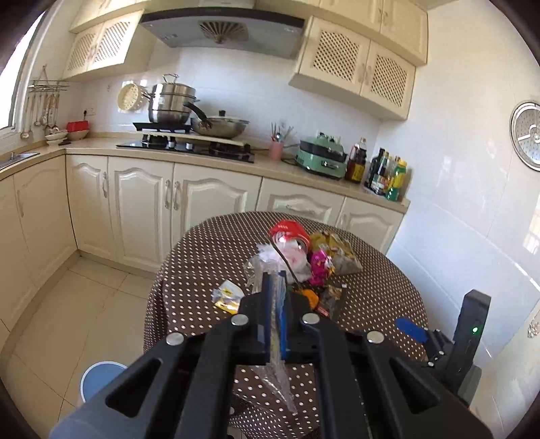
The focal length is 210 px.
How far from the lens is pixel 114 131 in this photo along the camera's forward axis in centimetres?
116.6

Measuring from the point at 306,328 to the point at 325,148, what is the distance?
99.8cm

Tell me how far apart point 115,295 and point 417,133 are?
1984 millimetres

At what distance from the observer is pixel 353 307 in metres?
0.33

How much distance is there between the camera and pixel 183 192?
34.84 inches

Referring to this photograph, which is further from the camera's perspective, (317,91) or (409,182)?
(317,91)

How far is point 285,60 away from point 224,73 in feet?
1.38

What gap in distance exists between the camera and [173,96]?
34.44 inches

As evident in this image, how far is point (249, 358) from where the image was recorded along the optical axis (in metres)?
0.07

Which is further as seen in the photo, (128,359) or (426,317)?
(128,359)

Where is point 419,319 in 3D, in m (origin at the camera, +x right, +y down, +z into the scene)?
(0.301, 0.191, 0.314)

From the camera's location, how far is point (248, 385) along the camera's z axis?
6.97 inches

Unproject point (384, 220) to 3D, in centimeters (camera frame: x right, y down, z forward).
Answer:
(61.0, -2.7, 100.9)

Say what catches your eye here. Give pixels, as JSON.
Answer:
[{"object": "clear plastic wrapper", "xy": [277, 371]}, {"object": "blue bin", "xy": [101, 378]}]

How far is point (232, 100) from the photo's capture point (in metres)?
1.18

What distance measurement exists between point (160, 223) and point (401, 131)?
4.983 ft

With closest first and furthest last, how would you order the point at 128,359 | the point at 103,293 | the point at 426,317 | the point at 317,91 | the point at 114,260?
the point at 426,317 < the point at 128,359 < the point at 103,293 < the point at 114,260 < the point at 317,91

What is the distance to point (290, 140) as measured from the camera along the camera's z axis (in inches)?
51.81
